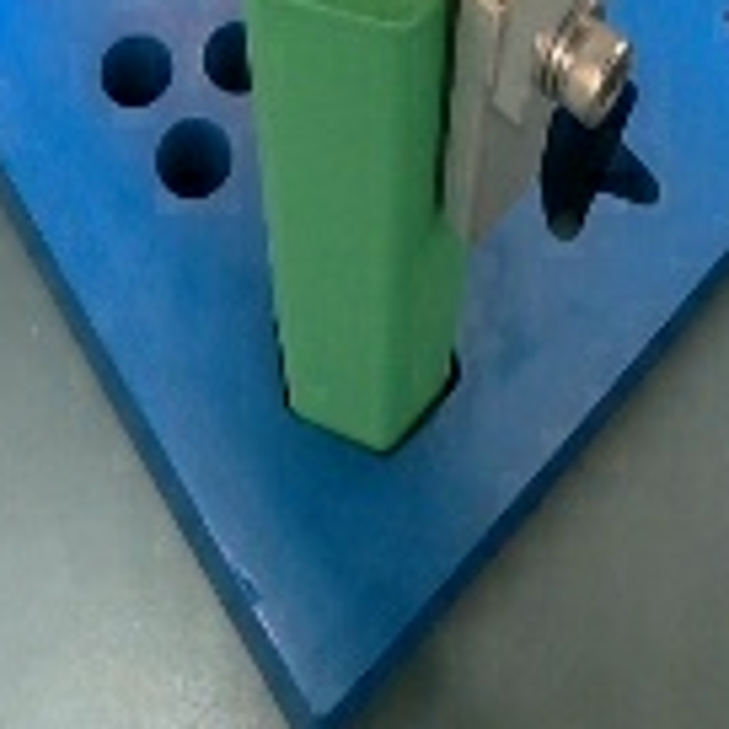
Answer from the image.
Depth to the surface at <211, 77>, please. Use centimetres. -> It's roughly 22.1 centimetres from the lens.
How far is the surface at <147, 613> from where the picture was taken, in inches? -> It's about 8.5 inches away.
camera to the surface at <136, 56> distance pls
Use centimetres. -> The surface at <136, 56> sits about 21.9 centimetres away.
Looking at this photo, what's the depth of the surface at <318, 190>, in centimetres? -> I'd estimate 13.0 centimetres.
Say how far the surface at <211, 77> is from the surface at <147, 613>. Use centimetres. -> Estimated: 10.6 centimetres.
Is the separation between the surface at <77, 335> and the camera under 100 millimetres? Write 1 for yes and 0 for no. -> 0
